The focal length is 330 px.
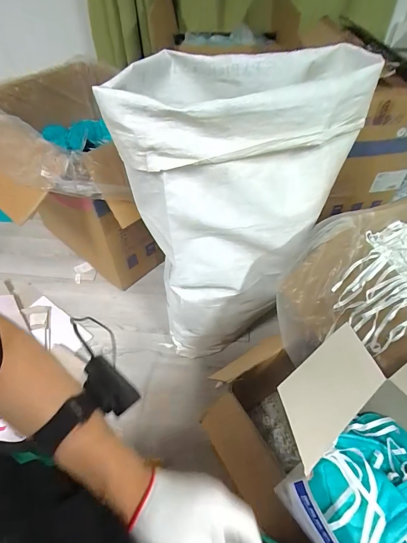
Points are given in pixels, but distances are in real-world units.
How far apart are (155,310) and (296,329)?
60.4cm

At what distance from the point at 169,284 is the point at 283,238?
34.9 cm

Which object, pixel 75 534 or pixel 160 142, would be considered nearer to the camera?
pixel 75 534

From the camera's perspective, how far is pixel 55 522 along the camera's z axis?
1.286 ft

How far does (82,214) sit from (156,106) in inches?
22.24

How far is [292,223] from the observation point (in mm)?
730

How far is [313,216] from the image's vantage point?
734mm

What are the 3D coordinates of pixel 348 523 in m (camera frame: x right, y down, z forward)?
(0.181, 0.315, 0.407)

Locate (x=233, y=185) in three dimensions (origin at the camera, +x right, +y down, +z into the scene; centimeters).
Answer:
(6.1, -17.7, 66.8)

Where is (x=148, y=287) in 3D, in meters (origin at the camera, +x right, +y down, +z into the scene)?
(-0.208, 0.062, 1.225)

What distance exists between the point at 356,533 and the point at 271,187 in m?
0.581

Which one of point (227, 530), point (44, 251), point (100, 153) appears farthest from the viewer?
point (44, 251)

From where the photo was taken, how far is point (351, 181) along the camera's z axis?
1.270 meters

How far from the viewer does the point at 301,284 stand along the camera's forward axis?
683mm

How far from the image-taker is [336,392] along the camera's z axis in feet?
1.440

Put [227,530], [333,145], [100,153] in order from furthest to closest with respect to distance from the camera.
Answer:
1. [100,153]
2. [333,145]
3. [227,530]

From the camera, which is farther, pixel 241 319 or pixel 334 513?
pixel 241 319

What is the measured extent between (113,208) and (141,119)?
0.311m

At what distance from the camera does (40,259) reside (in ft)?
4.421

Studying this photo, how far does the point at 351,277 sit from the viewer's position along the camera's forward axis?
612 millimetres

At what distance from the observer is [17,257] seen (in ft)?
4.440

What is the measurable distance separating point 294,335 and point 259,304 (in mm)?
256
